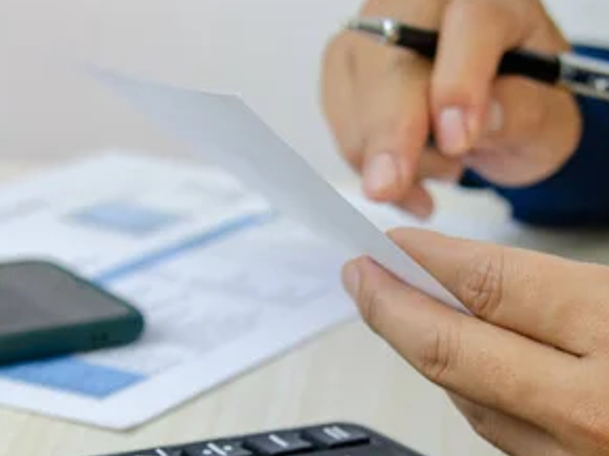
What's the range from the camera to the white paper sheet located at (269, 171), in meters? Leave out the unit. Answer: 0.533
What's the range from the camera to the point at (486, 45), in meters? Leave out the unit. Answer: 0.626
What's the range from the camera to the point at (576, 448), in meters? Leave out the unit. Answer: 0.456
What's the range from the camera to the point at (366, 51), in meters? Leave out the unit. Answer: 0.660
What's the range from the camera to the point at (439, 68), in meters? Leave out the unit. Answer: 0.620
